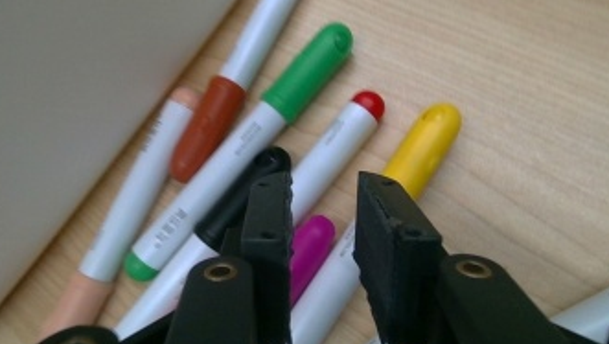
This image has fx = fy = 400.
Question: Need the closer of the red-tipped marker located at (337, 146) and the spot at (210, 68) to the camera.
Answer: The red-tipped marker located at (337, 146)

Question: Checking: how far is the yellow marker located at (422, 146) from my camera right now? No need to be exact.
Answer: 0.15 m

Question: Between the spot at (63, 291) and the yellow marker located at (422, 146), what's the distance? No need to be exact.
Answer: 0.16 m

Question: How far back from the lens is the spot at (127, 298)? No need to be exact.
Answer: 0.16 m

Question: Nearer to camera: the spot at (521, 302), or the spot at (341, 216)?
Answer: The spot at (521, 302)

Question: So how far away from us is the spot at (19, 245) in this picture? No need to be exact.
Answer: 0.15 m

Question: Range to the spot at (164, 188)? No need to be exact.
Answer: 0.17 m

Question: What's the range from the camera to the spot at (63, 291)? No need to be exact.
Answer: 0.17 m

